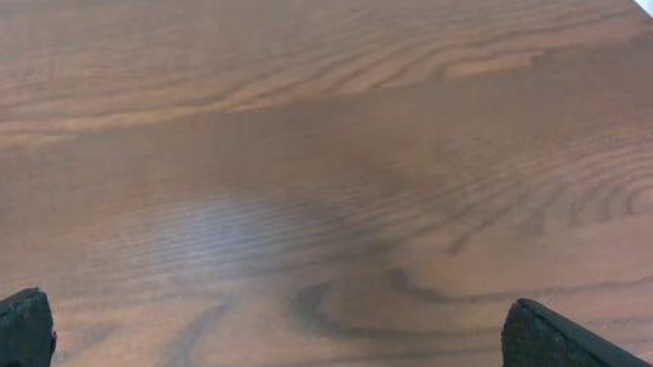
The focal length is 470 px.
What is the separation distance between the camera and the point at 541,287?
0.373m

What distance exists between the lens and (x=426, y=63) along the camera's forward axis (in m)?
0.489

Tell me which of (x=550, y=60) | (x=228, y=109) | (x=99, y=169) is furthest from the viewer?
(x=550, y=60)

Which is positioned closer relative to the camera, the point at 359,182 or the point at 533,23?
the point at 359,182

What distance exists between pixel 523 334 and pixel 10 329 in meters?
0.093

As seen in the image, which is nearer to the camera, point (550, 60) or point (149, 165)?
point (149, 165)

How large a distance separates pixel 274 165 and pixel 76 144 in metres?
0.181

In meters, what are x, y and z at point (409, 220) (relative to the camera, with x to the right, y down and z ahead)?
(0.066, 0.029, 0.391)

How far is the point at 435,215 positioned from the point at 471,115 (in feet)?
0.394

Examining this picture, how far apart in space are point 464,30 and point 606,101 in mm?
155

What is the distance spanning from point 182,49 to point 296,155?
0.586 feet

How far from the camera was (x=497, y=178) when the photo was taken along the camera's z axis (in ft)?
1.384

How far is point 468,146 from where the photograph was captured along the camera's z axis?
437mm

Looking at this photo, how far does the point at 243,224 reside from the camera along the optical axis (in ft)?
1.224

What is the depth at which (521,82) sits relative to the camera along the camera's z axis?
487 millimetres

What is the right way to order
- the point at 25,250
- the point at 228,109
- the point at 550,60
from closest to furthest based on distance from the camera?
the point at 25,250 < the point at 228,109 < the point at 550,60

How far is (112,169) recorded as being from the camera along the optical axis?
1.266ft

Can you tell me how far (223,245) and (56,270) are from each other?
0.128m

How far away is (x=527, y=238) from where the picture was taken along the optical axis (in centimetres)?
39.4

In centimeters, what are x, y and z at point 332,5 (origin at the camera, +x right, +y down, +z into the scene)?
(0.6, -20.4, 52.7)

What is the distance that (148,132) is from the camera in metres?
0.411

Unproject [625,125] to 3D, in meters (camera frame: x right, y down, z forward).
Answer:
(0.279, -0.056, 0.468)

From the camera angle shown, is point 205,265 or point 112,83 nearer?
point 205,265
